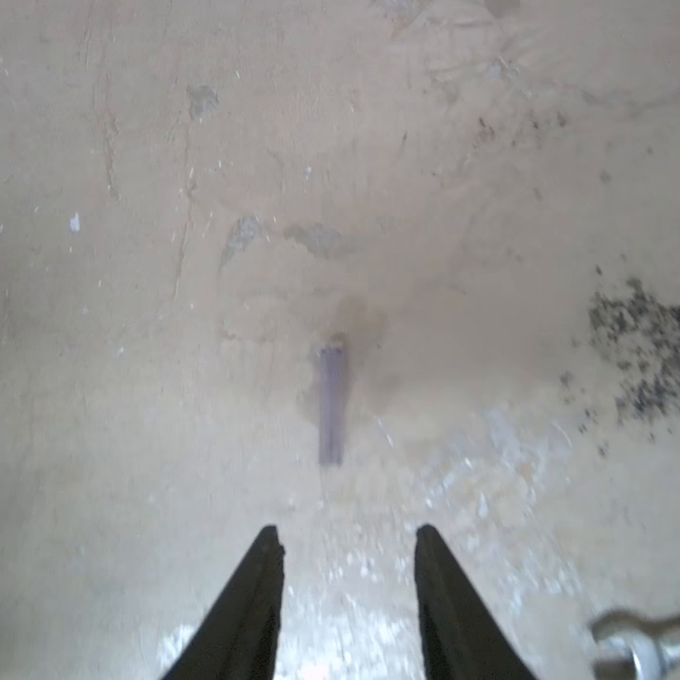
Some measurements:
From the fingertips, how far forward (along the gripper axis) is the wrench located at (670,648), in cm?

2.6 cm from the fingertips.

The wrench located at (670,648), relative to the gripper: left side or right side?

The wrench located at (670,648)? right.

